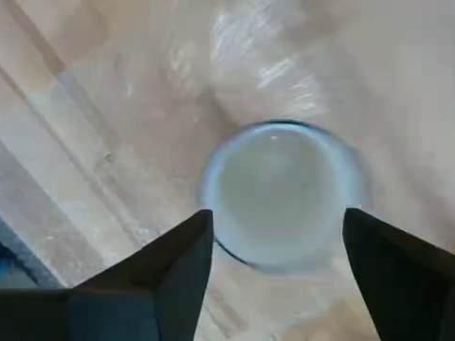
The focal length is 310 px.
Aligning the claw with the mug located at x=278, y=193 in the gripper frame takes 1.1cm right and 6.0cm down.
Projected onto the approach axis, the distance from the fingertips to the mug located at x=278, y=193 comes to 15.7cm.
